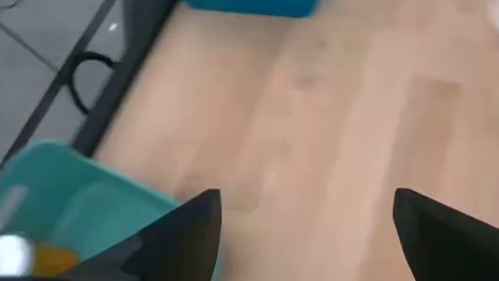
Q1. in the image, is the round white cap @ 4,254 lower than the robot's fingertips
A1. yes

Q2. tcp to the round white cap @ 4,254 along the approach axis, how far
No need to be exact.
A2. approximately 13 centimetres

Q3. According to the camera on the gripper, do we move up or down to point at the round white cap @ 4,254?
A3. down

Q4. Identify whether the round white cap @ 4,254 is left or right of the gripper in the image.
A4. left

